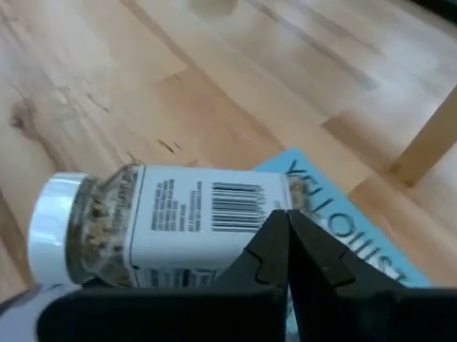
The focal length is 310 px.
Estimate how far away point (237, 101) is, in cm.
24.0
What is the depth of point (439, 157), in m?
0.183
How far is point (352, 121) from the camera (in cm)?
24.3
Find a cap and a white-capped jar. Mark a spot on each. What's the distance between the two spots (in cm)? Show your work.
Cap: at (53, 272), depth: about 11.0 cm
White-capped jar: at (150, 228), depth: about 11.2 cm
Difference in the image plane: about 3.8 cm
Depth difference = 11.2 - 11.0 = 0.2 cm
Total distance = sqrt(difference in the image plane^2 + depth difference^2) = sqrt(3.8^2 + 0.2^2) = 3.8 cm
